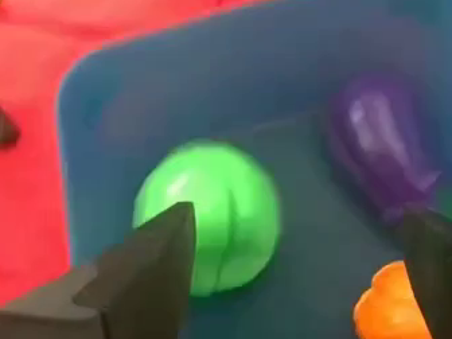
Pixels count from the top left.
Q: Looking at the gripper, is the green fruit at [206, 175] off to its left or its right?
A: left
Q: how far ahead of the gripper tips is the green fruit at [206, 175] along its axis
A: 31 mm
